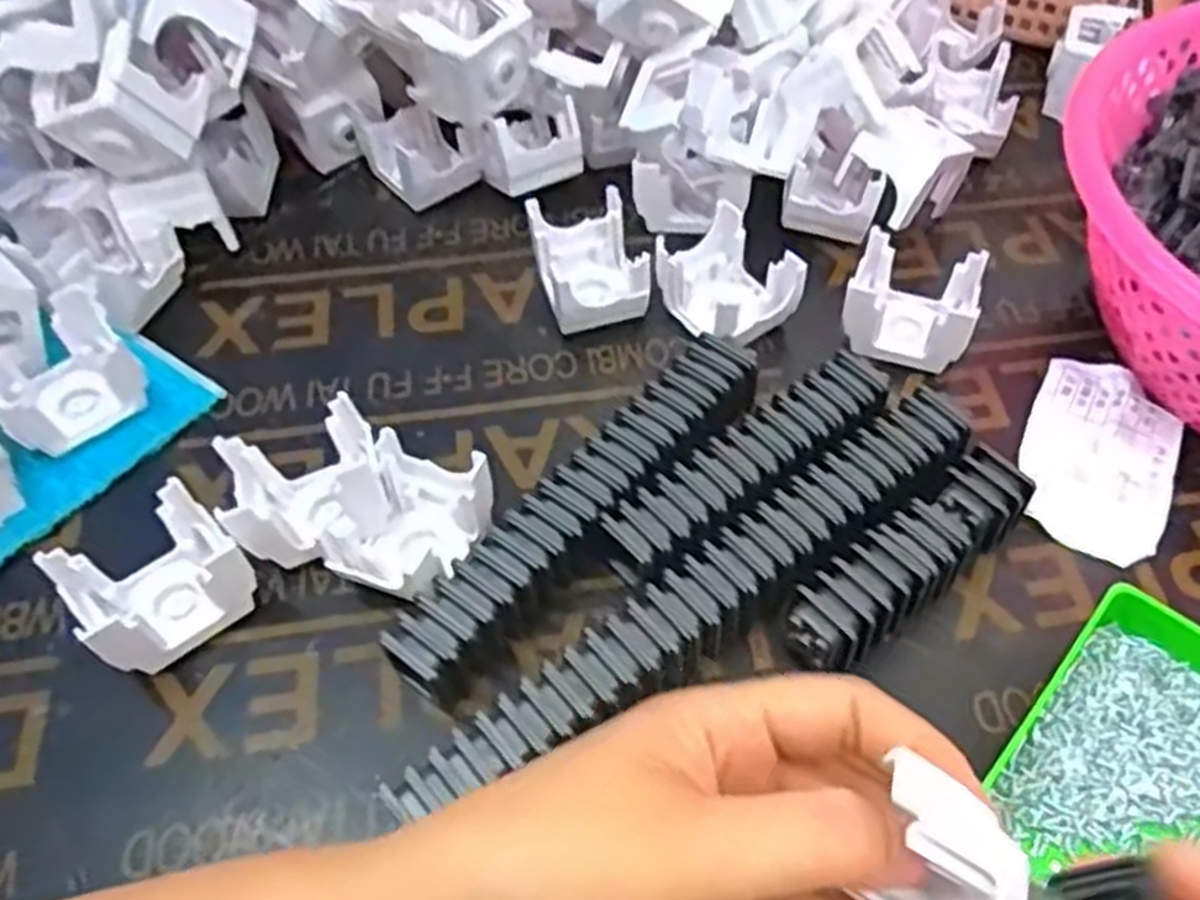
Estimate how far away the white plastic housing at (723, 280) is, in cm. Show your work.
Endpoints: (658, 237), (771, 330)
Physical span ≈ 6.7 cm
Span in pixels = √((771 − 658)² + (330 − 237)²) = 146 px
Focal length ≈ 970 px
Depth = focal length × physical span / span in pixels = 970 × 6.7 / 146 = 44.5 cm
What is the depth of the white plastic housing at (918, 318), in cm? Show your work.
Endpoints: (846, 286), (980, 316)
Physical span ≈ 6.2 cm
Span in pixels = √((980 − 846)² + (316 − 286)²) = 137 px
Depth = focal length × physical span / span in pixels = 970 × 6.2 / 137 = 43.9 cm
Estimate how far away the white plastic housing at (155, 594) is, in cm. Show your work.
Endpoints: (74, 636), (238, 544)
Physical span ≈ 6.9 cm
Span in pixels = √((238 − 74)² + (636 − 544)²) = 188 px
Depth = focal length × physical span / span in pixels = 970 × 6.9 / 188 = 35.6 cm
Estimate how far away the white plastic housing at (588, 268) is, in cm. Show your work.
Endpoints: (535, 198), (568, 335)
Physical span ≈ 6.6 cm
Span in pixels = √((568 − 535)² + (335 − 198)²) = 141 px
Depth = focal length × physical span / span in pixels = 970 × 6.6 / 141 = 45.4 cm
